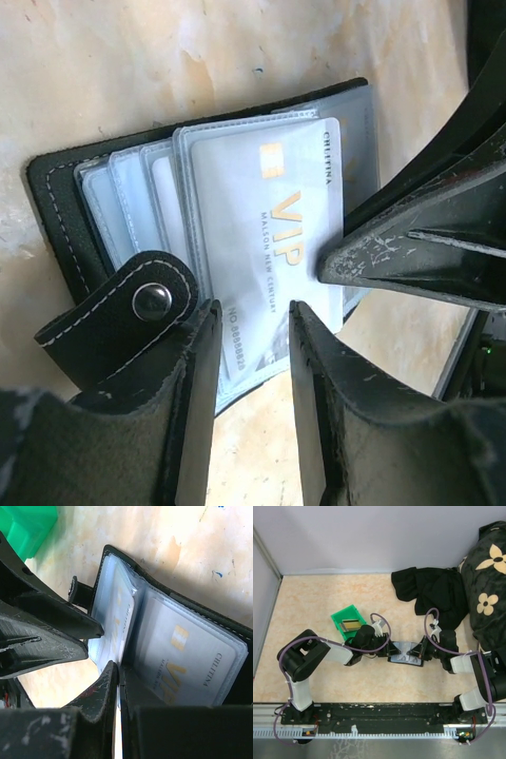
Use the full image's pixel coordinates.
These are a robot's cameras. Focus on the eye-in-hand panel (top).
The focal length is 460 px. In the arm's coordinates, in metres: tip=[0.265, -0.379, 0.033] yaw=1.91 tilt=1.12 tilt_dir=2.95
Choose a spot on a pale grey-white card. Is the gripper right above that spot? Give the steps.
Pale grey-white card: at (282, 211)
Going straight down, the gripper lands at: (234, 310)
Error right in the image ≈ 0.011 m
Error up in the image ≈ 0.033 m
Image right, in the arm's axes = (cos(yaw), sin(yaw)) = (cos(1.91), sin(1.91)) = (-0.333, 0.943)
Image up, in the arm's axes = (-sin(yaw), cos(yaw)) = (-0.943, -0.333)
Move = error right × image right + error up × image up = 0.011 × (-0.333, 0.943) + 0.033 × (-0.943, -0.333) = (-0.035, -0.001) m
Target = tip + move = (0.265, -0.379) + (-0.035, -0.001) = (0.230, -0.380) m
Distance to move = √((-0.035)² + (-0.001)²) = 0.035 m
Lined up (within 0.02 m)? 0.035 ≥ 0.02, so no
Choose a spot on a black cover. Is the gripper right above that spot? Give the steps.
Black cover: at (56, 190)
Going straight down, the gripper lands at: (234, 310)
Error right in the image ≈ -0.059 m
Error up in the image ≈ 0.035 m
Image right, in the arm's axes = (cos(yaw), sin(yaw)) = (cos(1.91), sin(1.91)) = (-0.333, 0.943)
Image up, in the arm's axes = (-sin(yaw), cos(yaw)) = (-0.943, -0.333)
Move = error right × image right + error up × image up = -0.059 × (-0.333, 0.943) + 0.035 × (-0.943, -0.333) = (-0.013, -0.067) m
Target = tip + move = (0.265, -0.379) + (-0.013, -0.067) = (0.252, -0.446) m
Distance to move = √((-0.013)² + (-0.067)²) = 0.068 m
Lined up (within 0.02 m)? 0.068 ≥ 0.02, so no
